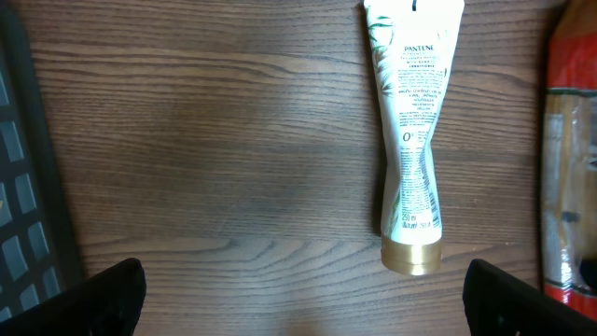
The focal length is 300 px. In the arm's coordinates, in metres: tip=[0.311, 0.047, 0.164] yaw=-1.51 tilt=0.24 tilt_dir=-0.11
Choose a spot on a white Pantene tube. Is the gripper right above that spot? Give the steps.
White Pantene tube: pixel (413, 27)
Where the gripper would land: (290, 164)
Error right in the picture ≈ 0.090 m
Error up in the picture ≈ 0.109 m
Picture right, in the arm's axes = (cos(yaw), sin(yaw)) = (cos(-1.51), sin(-1.51)) = (0.061, -0.998)
Picture up, in the arm's axes = (-sin(yaw), cos(yaw)) = (0.998, 0.061)
Move = error right * picture right + error up * picture up = 0.090 * (0.061, -0.998) + 0.109 * (0.998, 0.061) = (0.114, -0.083) m
Goal = tip + move = (0.311, 0.047) + (0.114, -0.083) = (0.425, -0.036) m
Distance to move = sqrt(0.114^2 + (-0.083)^2) = 0.141 m
Lined up (within 0.02 m)? 0.141 >= 0.02, so no
